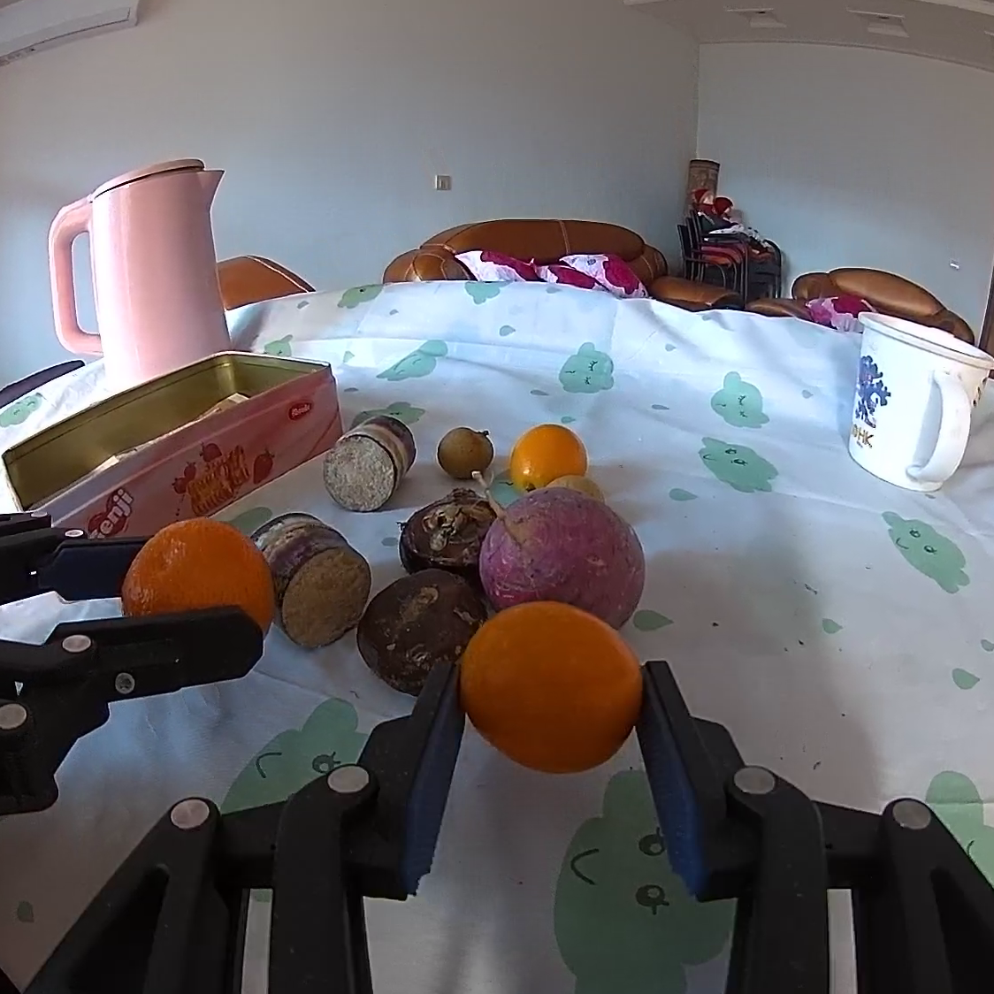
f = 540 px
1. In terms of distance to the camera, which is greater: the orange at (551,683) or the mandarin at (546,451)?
mandarin
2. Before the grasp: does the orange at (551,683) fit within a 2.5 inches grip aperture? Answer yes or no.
Yes.
